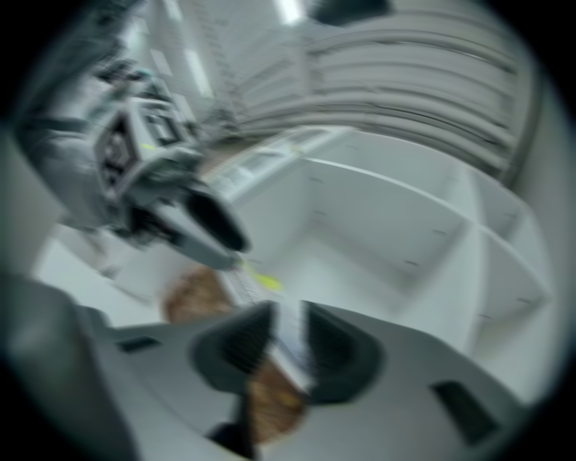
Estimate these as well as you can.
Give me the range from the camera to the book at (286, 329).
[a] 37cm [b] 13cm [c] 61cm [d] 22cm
[b] 13cm
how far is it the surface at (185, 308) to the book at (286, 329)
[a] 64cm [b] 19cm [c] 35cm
[a] 64cm
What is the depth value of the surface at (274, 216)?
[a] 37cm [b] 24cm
[a] 37cm
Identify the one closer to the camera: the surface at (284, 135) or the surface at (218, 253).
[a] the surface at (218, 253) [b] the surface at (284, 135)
[a] the surface at (218, 253)
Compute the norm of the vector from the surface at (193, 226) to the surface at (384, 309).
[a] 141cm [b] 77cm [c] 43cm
[c] 43cm
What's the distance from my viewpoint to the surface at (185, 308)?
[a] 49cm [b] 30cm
[a] 49cm
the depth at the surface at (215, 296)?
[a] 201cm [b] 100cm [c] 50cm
[c] 50cm
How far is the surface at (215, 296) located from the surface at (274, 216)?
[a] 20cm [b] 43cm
[b] 43cm
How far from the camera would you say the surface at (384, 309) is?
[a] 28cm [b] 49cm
[a] 28cm
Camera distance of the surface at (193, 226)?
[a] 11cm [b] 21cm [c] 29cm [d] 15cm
[a] 11cm
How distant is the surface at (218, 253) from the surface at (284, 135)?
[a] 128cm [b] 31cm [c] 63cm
[c] 63cm
